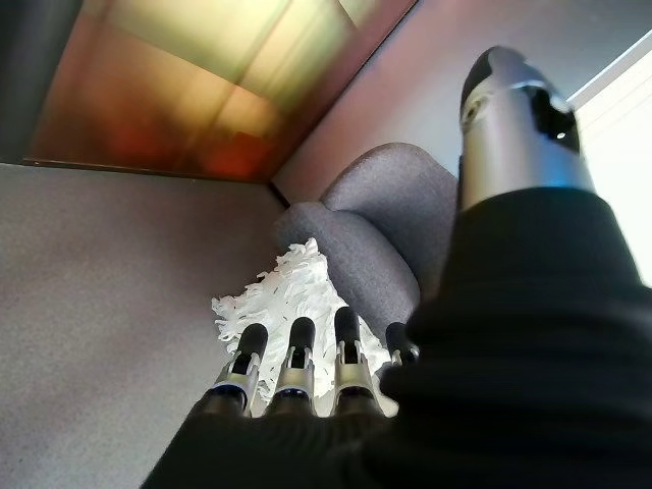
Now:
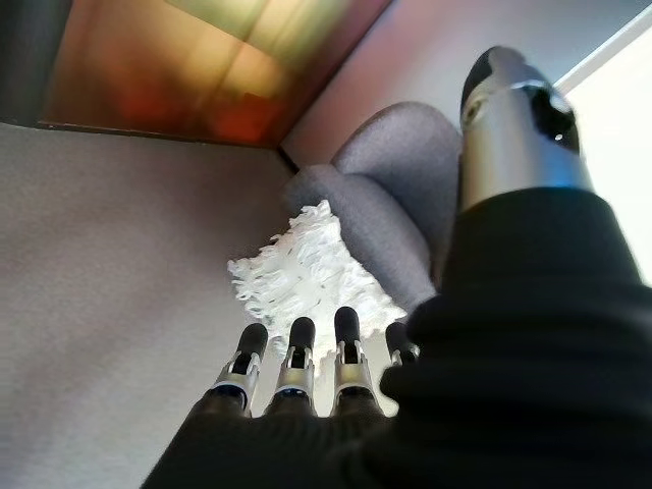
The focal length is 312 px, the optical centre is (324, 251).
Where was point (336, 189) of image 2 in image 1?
[325, 227]
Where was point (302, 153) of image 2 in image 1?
[291, 190]
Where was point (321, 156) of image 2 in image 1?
[310, 194]
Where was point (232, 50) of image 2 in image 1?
[225, 92]
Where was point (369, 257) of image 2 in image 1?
[356, 296]
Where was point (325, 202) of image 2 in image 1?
[313, 240]
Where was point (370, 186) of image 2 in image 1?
[358, 223]
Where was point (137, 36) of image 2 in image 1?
[129, 78]
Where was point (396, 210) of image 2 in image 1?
[385, 246]
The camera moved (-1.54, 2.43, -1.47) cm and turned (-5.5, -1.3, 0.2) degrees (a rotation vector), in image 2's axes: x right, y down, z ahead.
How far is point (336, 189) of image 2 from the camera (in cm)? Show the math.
Match in image 1: (325, 227)
Lens distortion: small
Without the rotation = (325, 227) rotated by (5.5, 1.3, -0.2) degrees = (332, 197)
Disparity in y = 197 - 189 = 8 px, too small to triangulate
Depth ~ 92.9 cm
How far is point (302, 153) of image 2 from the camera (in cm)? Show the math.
Match in image 1: (291, 190)
Lens distortion: small
Without the rotation = (291, 190) rotated by (5.5, 1.3, -0.2) degrees = (297, 158)
Disparity in x = 297 - 302 = -5 px, too small to triangulate
Depth ~ 167.7 cm
